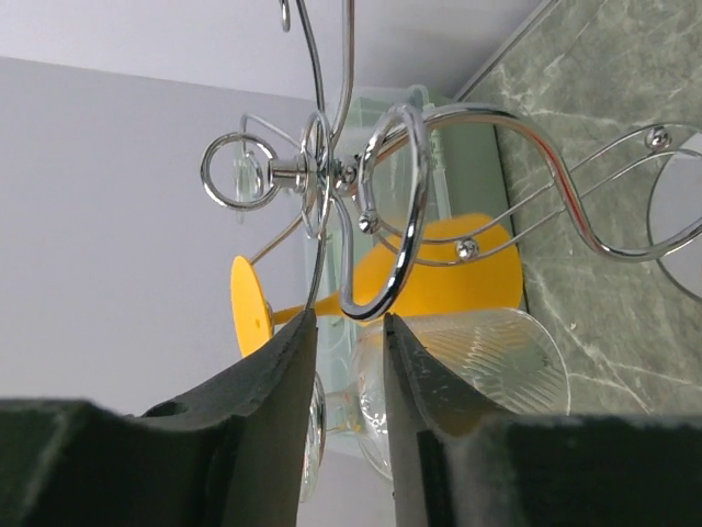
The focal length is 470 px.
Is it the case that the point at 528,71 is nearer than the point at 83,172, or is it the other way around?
the point at 528,71

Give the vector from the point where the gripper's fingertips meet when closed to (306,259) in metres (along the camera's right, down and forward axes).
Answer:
(-0.060, -0.024, 0.511)

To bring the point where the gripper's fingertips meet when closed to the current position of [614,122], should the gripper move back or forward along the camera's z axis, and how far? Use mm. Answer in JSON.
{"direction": "forward", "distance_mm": 286}

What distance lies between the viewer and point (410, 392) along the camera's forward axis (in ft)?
0.277

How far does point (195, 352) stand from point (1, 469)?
600 mm

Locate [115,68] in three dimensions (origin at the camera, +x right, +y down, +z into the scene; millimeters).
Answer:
(-316, -262, 647)

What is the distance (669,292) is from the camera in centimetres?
38.2

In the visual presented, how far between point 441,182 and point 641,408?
0.290 meters

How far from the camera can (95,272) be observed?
58.4 centimetres

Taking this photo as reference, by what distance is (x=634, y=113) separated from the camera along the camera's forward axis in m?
0.415

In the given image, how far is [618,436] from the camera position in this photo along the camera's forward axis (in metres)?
0.032

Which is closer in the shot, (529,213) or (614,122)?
(614,122)

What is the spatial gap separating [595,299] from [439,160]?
0.707 ft

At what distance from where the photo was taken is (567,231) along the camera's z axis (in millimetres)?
488

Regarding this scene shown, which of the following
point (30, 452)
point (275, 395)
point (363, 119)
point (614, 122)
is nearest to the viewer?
point (30, 452)

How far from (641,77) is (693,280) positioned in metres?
0.188

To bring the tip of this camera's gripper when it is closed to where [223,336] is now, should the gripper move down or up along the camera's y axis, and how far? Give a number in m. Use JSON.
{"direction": "down", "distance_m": 0.075}

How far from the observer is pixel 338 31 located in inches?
23.96

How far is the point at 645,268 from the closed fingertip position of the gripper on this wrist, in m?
0.363

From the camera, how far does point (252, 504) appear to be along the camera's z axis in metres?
0.070

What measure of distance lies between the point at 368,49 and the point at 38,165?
1.458ft

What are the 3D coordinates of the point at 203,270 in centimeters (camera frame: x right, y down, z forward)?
(-19.2, 1.0, 62.7)

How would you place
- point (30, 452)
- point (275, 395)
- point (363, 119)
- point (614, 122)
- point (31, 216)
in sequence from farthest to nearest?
point (31, 216)
point (363, 119)
point (614, 122)
point (275, 395)
point (30, 452)

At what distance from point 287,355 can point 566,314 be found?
0.452 metres

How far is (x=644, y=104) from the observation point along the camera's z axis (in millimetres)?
406

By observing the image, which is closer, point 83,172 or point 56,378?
point 56,378

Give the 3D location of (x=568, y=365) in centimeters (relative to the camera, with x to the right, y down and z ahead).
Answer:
(22.8, 10.6, 48.3)
